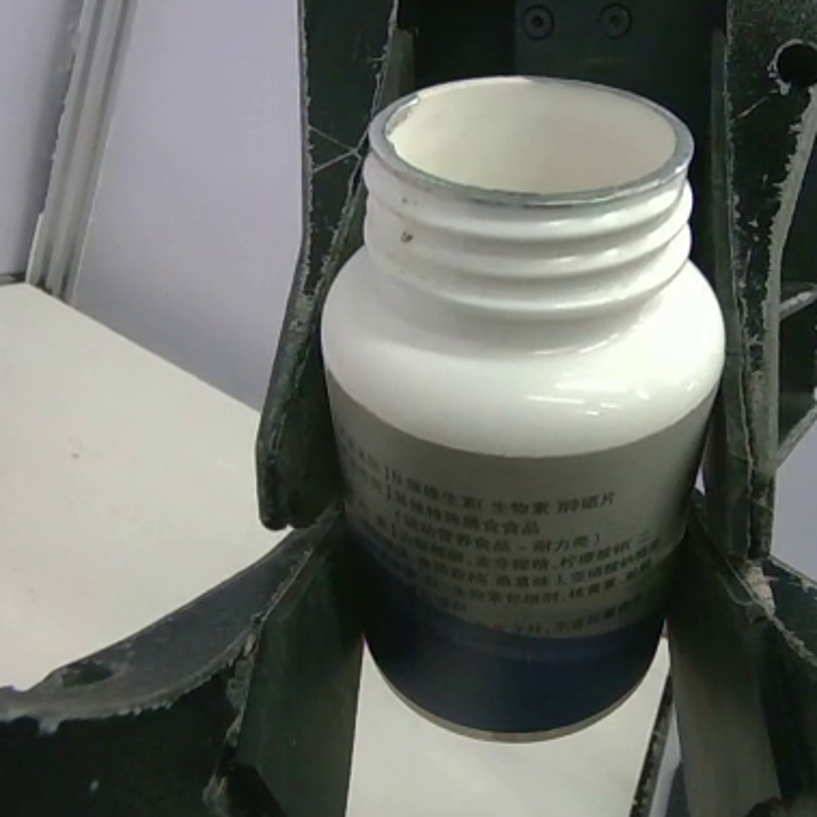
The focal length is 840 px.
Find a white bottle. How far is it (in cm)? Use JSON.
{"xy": [527, 335], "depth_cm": 8.5}
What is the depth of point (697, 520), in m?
0.122
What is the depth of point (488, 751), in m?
0.509
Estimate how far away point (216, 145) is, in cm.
78.0
